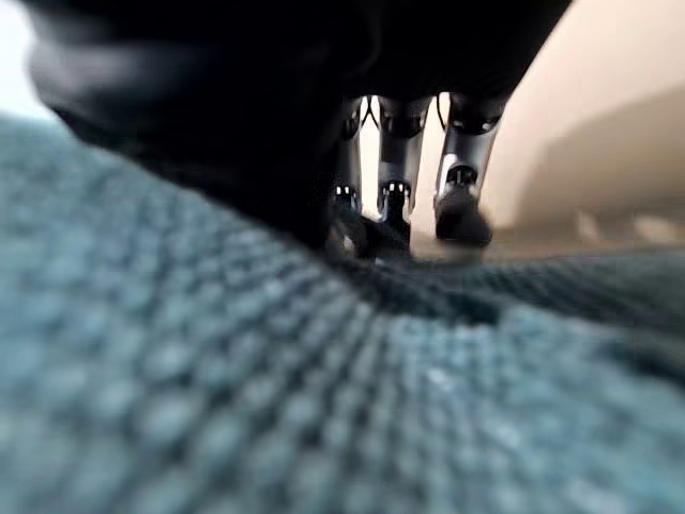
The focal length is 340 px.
### Please estimate how far the surface at column 602, row 189 lies from the surface at column 348, row 475. [cm]
about 14.3 centimetres

### Please estimate how far the surface at column 637, row 200 lies from the surface at column 664, row 227. [cm]
about 1.3 centimetres

### Please estimate how far the surface at column 427, row 364 lies from the surface at column 80, row 403. [cm]
about 3.7 centimetres

### the depth at the surface at column 664, row 227, in cm?
about 11.9 centimetres

### Who's closer to the camera, the surface at column 637, row 200 or the surface at column 348, row 475?
the surface at column 348, row 475

### What is the distance between the camera and the surface at column 602, row 189, in cm?
about 12.8 centimetres

### Tell me the distance between the camera and the surface at column 450, row 428. [cm]
about 4.1 centimetres

### distance from camera to the surface at column 80, row 403, in cm?
about 2.8 centimetres

